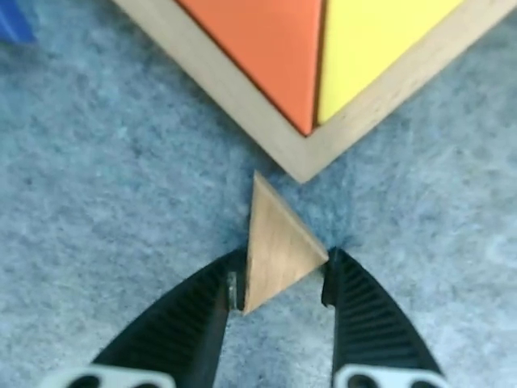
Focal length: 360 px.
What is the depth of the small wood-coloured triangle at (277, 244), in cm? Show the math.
Physical span ≈ 2.3 cm
Edge pixels: (248, 242), (323, 248)
Span in pixels = √((323 − 248)² + (248 − 242)²) = 75 px
Distance from the camera = focal length × physical span / span in pixels = 360 × 2.3 / 75 = 11.0 cm
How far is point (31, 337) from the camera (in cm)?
13.3
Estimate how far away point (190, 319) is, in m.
0.091
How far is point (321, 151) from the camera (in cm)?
9.3
